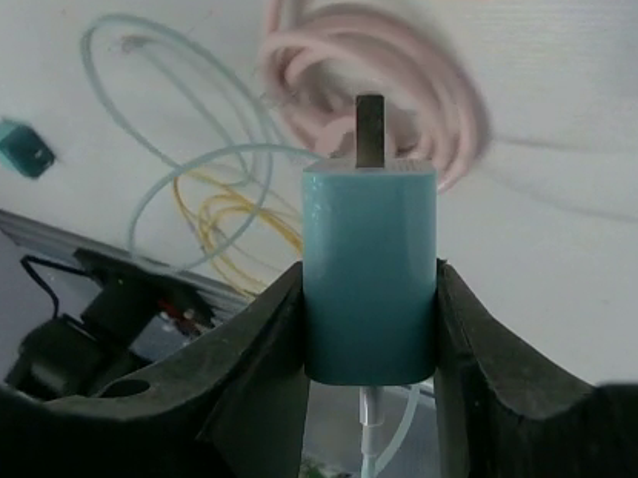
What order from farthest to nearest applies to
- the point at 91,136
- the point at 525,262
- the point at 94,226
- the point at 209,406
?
1. the point at 94,226
2. the point at 91,136
3. the point at 525,262
4. the point at 209,406

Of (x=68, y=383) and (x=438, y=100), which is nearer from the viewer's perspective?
(x=438, y=100)

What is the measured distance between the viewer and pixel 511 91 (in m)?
0.222

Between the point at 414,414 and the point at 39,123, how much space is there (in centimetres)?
41.0

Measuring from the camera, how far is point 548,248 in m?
0.285

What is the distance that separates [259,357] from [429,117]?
0.183m

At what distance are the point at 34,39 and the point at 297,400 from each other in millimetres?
361

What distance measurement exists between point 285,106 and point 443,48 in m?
0.098

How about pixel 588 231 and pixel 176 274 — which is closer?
pixel 588 231

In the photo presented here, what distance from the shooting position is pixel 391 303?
0.382 ft

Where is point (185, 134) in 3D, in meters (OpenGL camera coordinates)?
(-0.084, 0.067, -0.392)

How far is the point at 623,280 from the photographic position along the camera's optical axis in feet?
0.898

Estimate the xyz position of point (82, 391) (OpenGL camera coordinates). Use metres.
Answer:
(-0.226, -0.146, -0.625)

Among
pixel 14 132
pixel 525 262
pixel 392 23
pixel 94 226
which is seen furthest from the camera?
pixel 94 226

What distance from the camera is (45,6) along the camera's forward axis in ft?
1.188

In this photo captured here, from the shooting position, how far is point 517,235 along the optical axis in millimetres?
290

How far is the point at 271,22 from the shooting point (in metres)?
0.265

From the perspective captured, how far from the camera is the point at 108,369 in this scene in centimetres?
64.4

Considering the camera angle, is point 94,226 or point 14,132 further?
point 94,226

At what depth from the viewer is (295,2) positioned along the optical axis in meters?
0.248

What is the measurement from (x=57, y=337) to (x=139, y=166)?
0.250 meters

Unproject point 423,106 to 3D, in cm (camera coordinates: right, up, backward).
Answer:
(4.5, 5.6, -25.2)

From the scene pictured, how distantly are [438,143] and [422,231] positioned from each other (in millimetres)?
160
